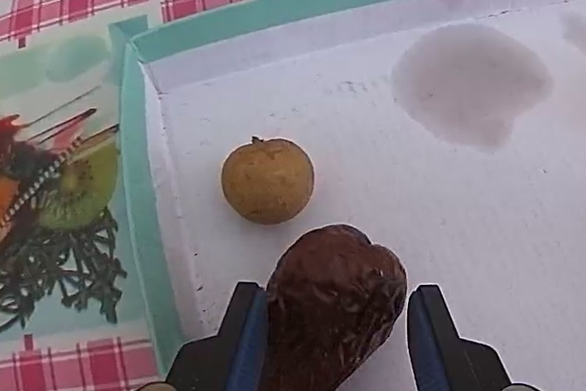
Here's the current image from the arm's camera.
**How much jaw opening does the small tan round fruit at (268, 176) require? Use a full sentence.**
A gripper closing on the small tan round fruit at (268, 176) needs an opening of about 26 millimetres.

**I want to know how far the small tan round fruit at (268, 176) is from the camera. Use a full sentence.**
Seen from the camera, the small tan round fruit at (268, 176) lies at a depth of 140 millimetres.

